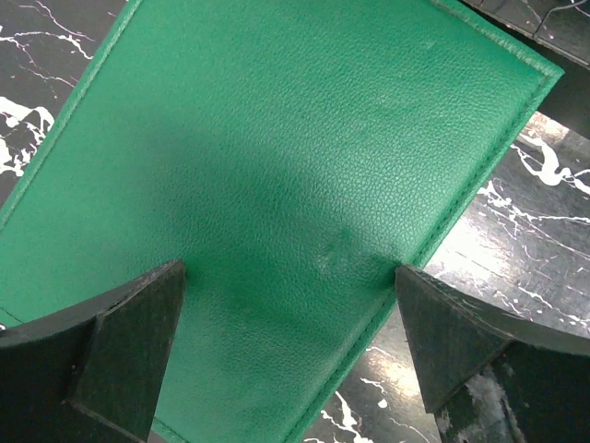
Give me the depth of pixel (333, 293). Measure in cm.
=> Estimated at 15 centimeters.
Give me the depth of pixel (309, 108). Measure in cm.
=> Estimated at 15 centimeters.
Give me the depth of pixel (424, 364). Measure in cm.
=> Estimated at 12 centimeters.
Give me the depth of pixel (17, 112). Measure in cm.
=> Estimated at 25 centimeters.
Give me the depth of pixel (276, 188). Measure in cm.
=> Estimated at 15 centimeters.
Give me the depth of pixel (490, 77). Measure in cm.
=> Estimated at 14 centimeters.
